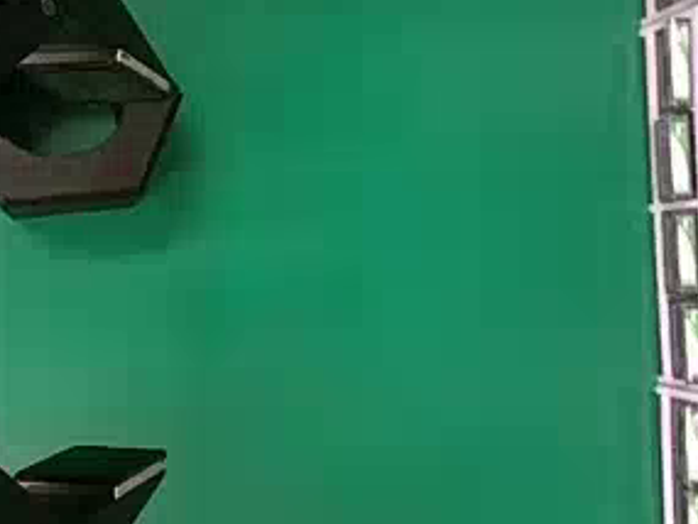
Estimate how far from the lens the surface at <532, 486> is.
40.0 cm
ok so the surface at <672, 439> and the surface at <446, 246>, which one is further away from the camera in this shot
the surface at <672, 439>
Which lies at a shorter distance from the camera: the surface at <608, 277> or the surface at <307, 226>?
the surface at <307, 226>
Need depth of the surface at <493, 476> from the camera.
38.6 cm
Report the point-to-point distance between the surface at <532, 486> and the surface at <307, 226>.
26.9 cm
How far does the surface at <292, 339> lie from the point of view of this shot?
34.2 cm
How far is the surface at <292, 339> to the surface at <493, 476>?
18.9 cm
